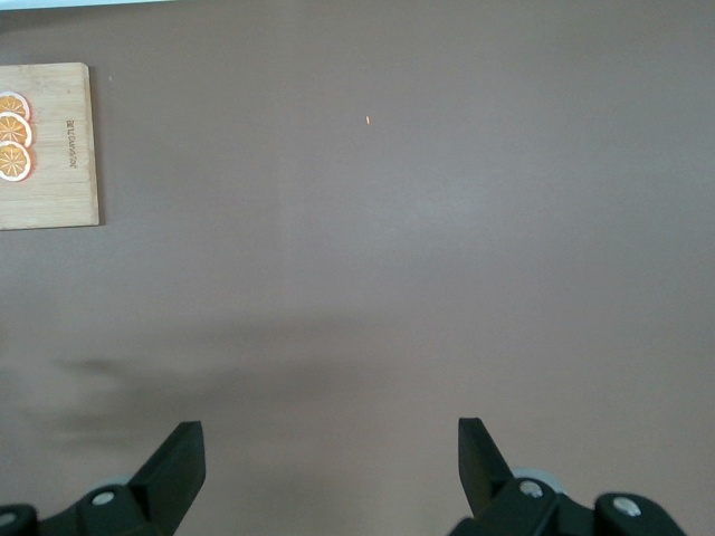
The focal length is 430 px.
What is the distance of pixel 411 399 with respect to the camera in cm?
66.2

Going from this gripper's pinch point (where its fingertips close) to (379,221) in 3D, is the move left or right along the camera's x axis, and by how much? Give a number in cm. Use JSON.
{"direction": "right", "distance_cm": 3.9}

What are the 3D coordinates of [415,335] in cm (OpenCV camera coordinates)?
(8.3, 10.0, 65.7)

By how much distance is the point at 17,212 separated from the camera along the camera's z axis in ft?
2.100

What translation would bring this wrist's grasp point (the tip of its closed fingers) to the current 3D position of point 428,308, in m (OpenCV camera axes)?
(0.114, -0.001, 0.491)

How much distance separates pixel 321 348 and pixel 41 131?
524 mm

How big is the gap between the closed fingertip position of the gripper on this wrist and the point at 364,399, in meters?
0.519

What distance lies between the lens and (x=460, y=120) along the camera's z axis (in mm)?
640

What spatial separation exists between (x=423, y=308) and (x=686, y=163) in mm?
446

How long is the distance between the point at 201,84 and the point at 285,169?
0.179 metres

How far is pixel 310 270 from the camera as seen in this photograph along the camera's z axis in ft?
2.149

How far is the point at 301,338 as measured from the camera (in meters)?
0.660

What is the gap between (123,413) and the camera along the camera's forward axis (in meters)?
0.671

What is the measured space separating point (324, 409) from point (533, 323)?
0.345 meters

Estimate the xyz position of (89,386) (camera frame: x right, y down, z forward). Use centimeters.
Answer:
(-42.3, 18.3, 67.0)

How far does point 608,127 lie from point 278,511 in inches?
30.47

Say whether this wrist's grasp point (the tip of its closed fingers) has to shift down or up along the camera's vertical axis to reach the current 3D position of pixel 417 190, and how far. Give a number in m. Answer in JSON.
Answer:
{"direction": "up", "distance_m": 0.178}

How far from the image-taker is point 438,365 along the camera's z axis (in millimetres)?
659

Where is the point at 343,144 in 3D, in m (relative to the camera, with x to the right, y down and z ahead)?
(-0.025, -0.187, 0.645)

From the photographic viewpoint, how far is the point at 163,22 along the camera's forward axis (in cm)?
64.0

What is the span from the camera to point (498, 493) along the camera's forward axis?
0.112 metres

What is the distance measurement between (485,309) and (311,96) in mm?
413
